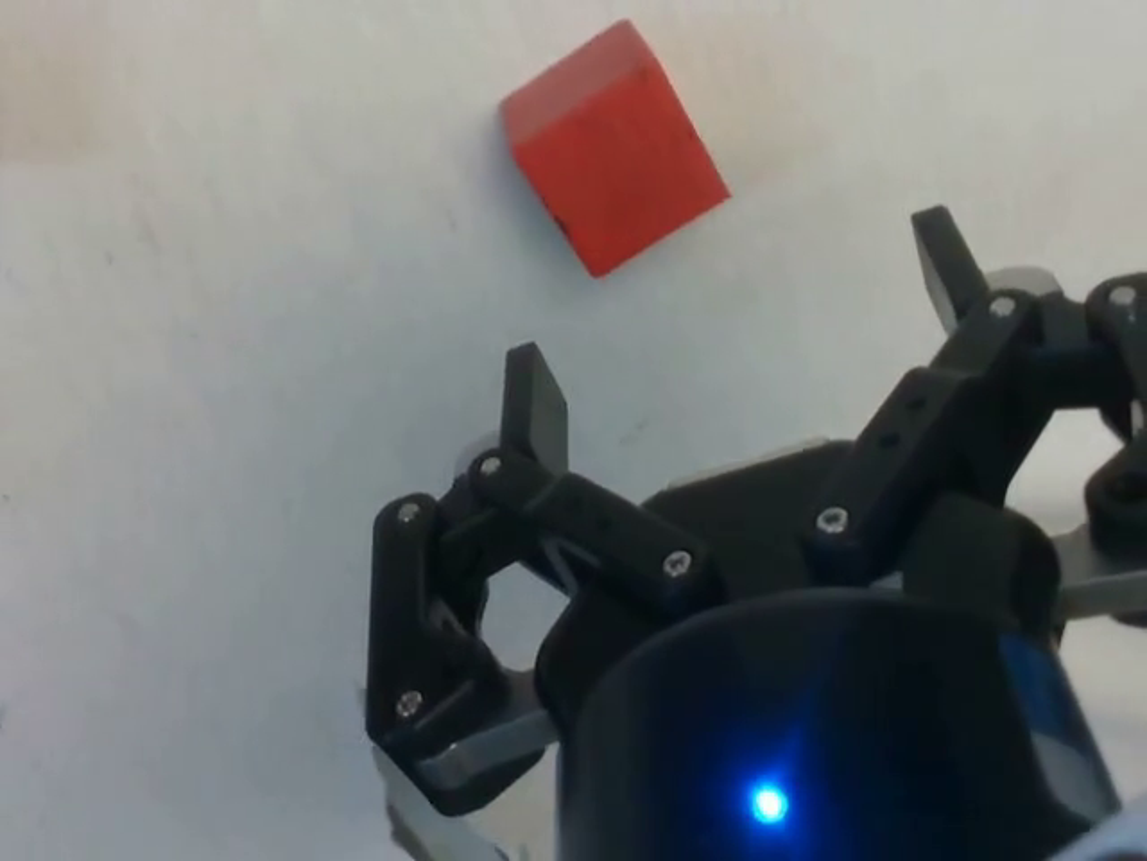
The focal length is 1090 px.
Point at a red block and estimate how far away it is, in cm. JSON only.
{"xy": [606, 147], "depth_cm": 31.7}
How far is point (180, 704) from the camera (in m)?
0.48
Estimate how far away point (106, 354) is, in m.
0.39
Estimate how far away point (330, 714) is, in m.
0.49
